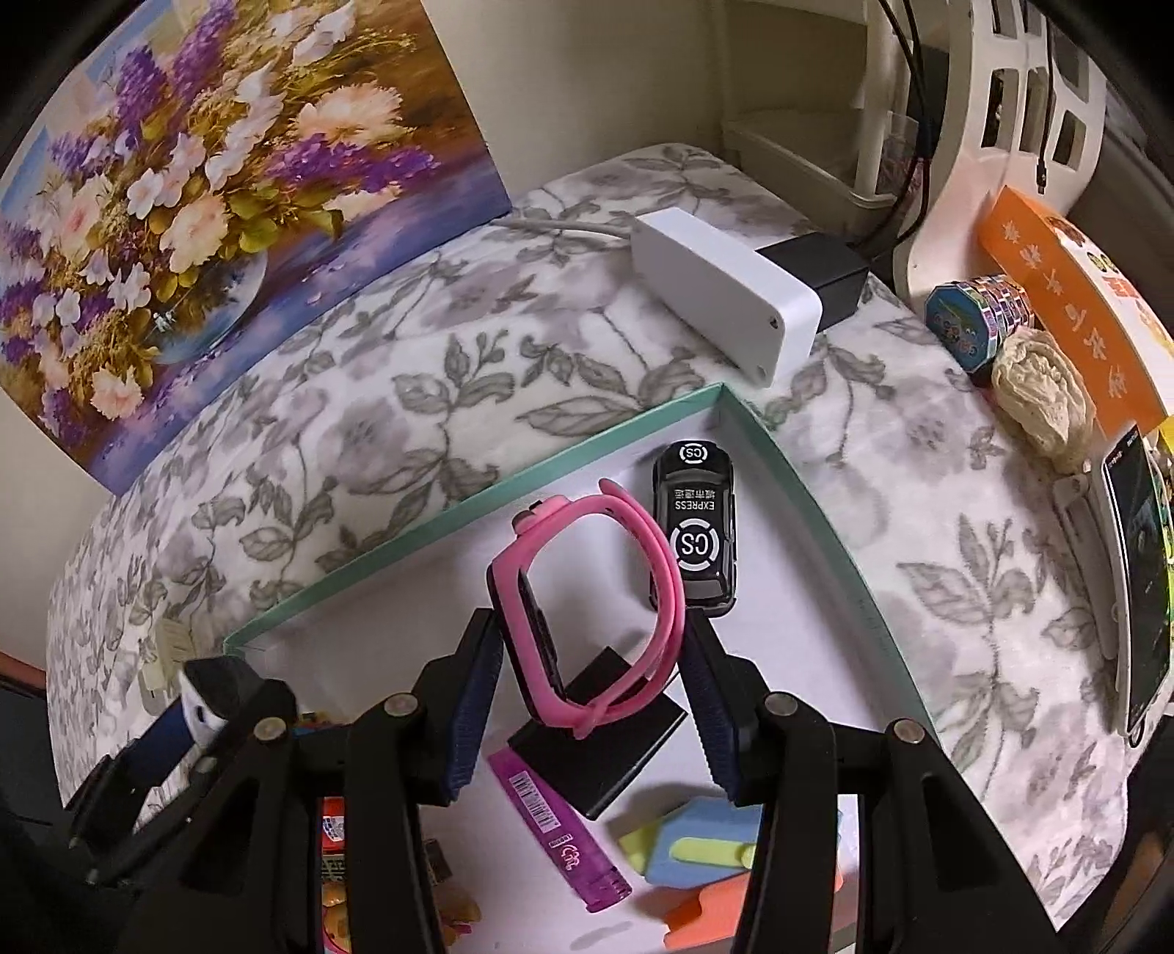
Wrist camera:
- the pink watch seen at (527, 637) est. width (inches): 2
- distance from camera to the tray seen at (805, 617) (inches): 6
